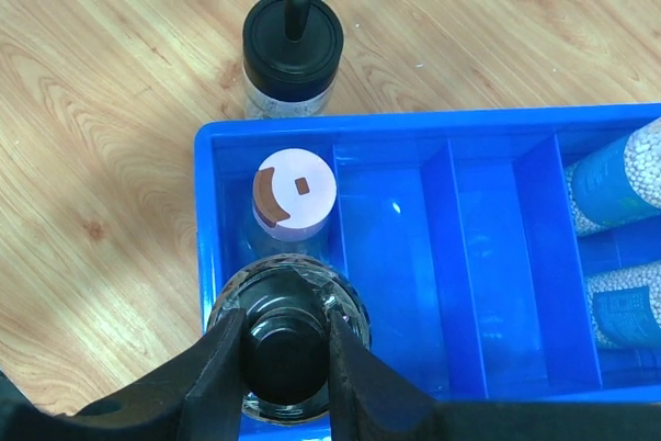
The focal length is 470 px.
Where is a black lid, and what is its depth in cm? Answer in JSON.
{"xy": [293, 32], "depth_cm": 27.2}
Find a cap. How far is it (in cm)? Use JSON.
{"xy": [293, 181], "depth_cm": 26.3}
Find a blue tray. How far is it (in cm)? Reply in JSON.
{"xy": [457, 252], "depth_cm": 32.9}
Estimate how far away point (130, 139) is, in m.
0.374
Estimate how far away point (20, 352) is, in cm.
34.0
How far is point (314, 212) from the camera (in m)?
0.261
